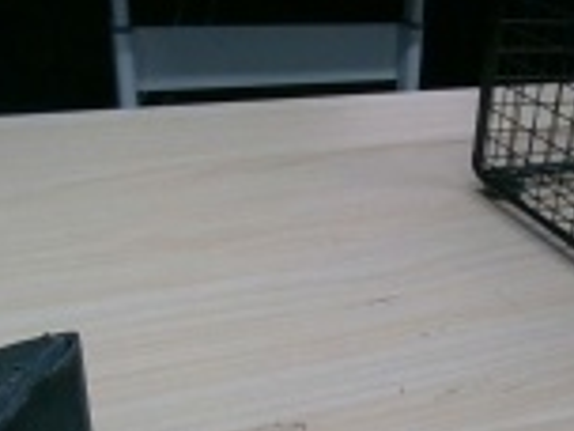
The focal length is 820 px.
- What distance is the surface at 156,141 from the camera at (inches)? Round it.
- 19 in
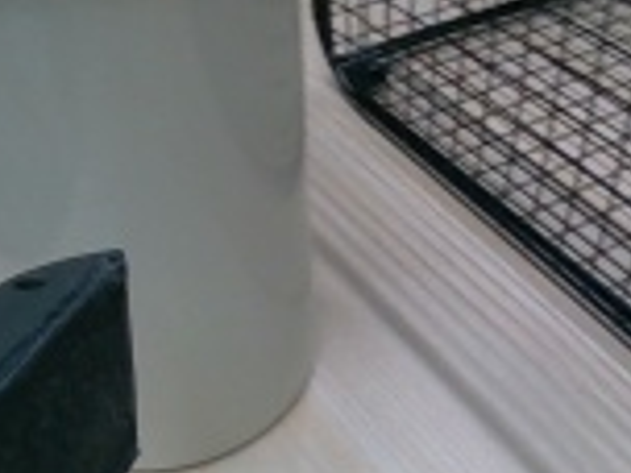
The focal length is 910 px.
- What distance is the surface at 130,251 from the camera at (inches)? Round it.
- 7 in
